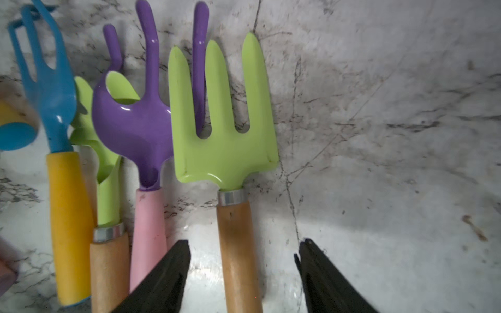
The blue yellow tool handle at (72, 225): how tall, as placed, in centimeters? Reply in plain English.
As it sits, the blue yellow tool handle at (72, 225) is 2.2 centimetres tall.
